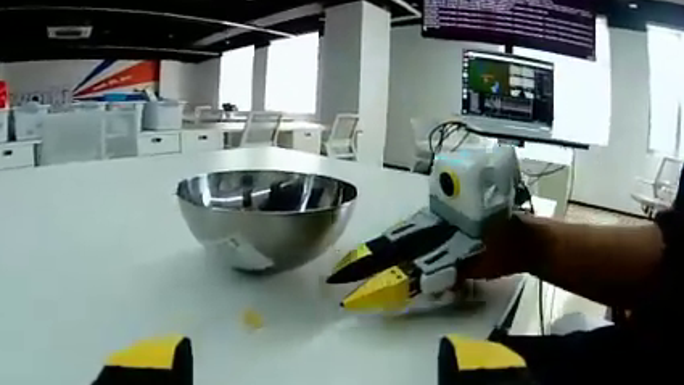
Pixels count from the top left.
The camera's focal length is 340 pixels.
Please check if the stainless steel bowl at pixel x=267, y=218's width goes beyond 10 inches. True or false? False.
